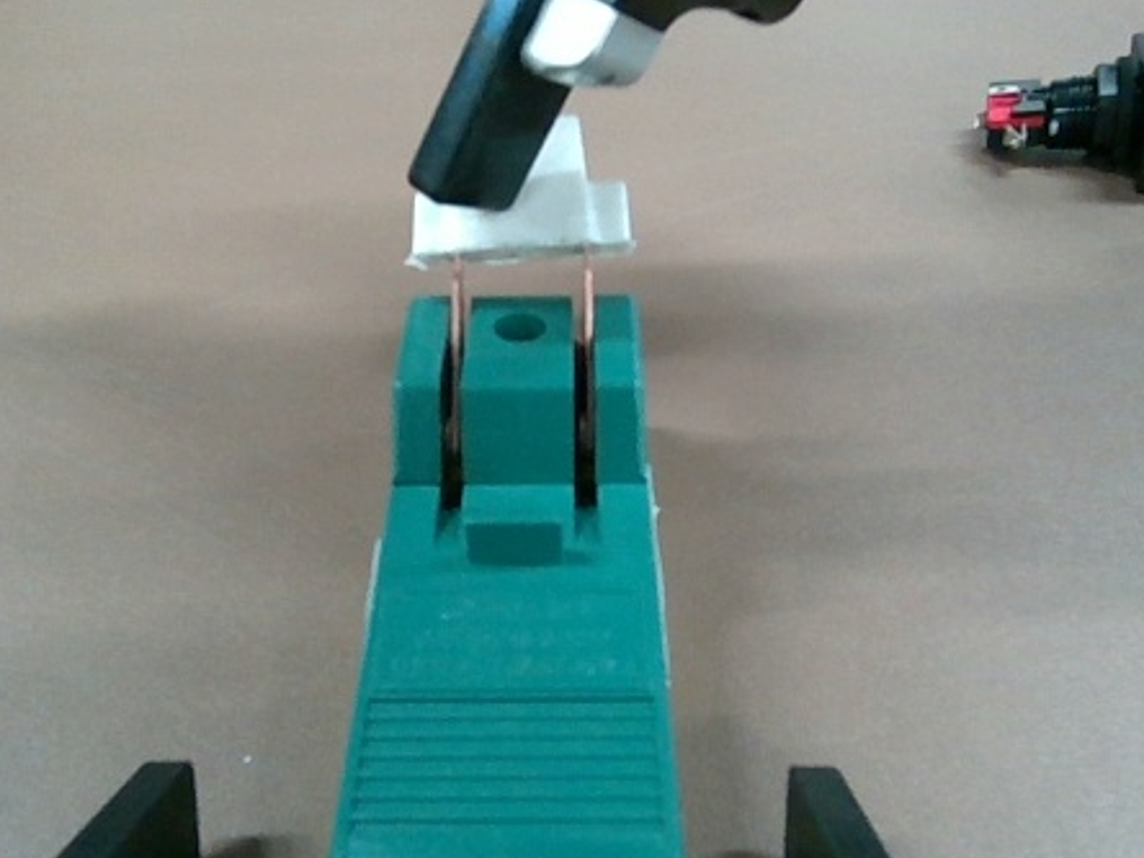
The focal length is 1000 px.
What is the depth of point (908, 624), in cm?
18.3
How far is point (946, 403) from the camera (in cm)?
23.2
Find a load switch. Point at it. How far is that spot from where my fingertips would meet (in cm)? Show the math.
Where the fingertips would meet: at (489, 826), depth ~ 16.4 cm
Load switch: at (506, 671), depth ~ 13.7 cm
Forward = object depth - fingertip depth = 13.7 - 16.4 = -2.7 cm
Right of the fingertips ~ 0.4 cm
Down from the fingertips ~ -3.2 cm
Total distance = sqrt(forward**2 + right**2 + down**2) = sqrt((-2.7)**2 + 0.4**2 + (-3.2)**2) = 4.2 cm
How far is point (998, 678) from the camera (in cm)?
17.3
